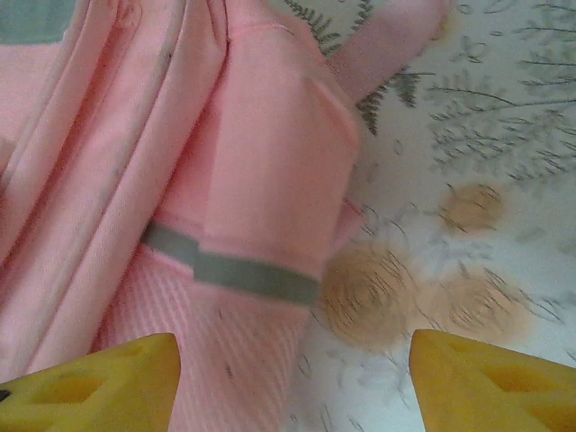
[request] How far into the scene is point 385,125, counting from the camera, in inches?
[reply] roughly 6.2 inches
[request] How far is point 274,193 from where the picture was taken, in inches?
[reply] roughly 4.2 inches
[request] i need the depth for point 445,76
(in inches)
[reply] roughly 5.8 inches
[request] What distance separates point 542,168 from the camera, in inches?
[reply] roughly 5.0 inches
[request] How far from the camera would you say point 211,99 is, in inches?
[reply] roughly 5.2 inches
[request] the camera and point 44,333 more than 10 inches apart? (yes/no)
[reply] no
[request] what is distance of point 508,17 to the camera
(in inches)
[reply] roughly 5.4 inches
